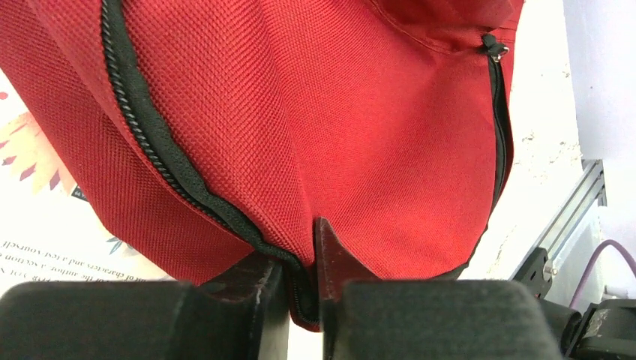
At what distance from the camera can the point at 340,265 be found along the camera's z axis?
0.089 meters

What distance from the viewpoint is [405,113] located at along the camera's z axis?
219 millimetres

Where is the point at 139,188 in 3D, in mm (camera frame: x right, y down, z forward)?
(-66, 2, 117)

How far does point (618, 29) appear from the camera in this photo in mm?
417

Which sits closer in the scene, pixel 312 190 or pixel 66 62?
pixel 66 62

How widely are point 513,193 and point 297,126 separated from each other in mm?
326

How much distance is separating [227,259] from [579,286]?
62.7 cm

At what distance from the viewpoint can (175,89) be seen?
8.8 cm

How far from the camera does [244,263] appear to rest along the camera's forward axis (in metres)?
0.092

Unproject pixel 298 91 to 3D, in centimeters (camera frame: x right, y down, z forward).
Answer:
(-1.1, -4.7, 16.7)

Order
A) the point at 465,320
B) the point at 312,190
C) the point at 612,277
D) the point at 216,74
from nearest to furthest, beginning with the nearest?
1. the point at 465,320
2. the point at 216,74
3. the point at 312,190
4. the point at 612,277

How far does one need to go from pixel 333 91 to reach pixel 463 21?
122 mm

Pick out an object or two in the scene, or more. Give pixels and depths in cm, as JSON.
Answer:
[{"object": "black zipper", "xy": [146, 146], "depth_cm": 8.9}, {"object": "bag", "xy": [360, 135], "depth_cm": 19.5}]

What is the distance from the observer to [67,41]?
0.082 metres

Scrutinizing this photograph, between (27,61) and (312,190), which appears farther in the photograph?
(312,190)

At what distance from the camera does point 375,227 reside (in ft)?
0.637

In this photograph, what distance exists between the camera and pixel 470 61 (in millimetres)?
254

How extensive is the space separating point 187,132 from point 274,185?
0.029 m
